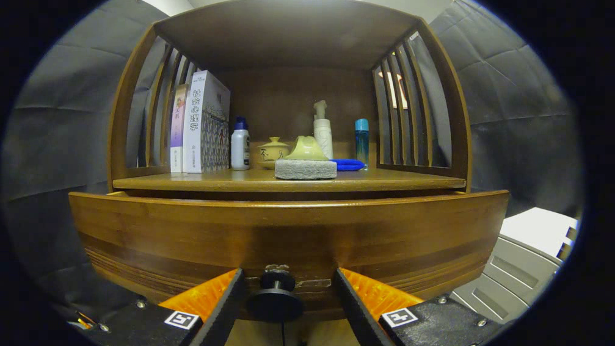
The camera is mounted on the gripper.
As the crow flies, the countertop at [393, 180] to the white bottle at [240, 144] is 12.3 inches.
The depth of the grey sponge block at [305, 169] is 8.4 inches.
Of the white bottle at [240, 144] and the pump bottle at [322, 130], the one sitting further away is the pump bottle.
